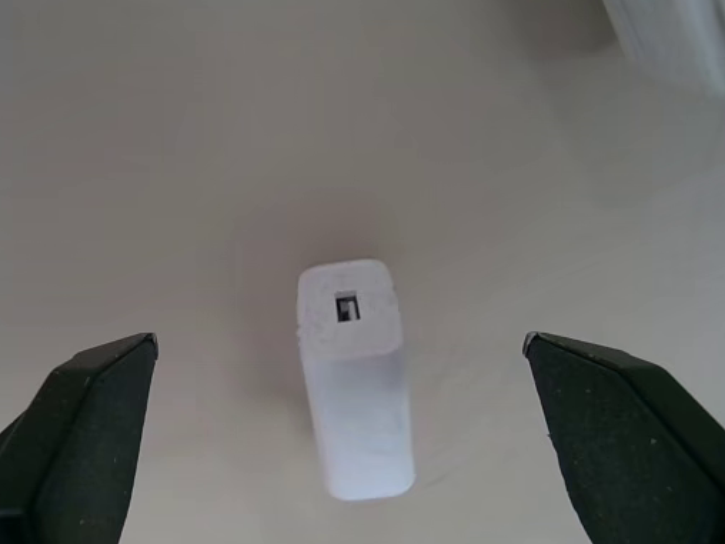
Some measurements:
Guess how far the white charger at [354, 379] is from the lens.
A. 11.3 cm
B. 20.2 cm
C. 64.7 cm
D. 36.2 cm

A

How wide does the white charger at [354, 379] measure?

2.0 cm.

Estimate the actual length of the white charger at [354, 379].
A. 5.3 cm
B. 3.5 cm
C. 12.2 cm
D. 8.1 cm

A

